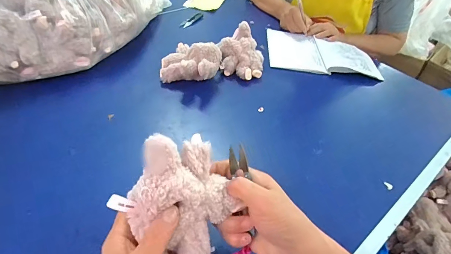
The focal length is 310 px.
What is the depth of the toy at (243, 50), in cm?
67.9
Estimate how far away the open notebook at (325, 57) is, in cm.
78.6
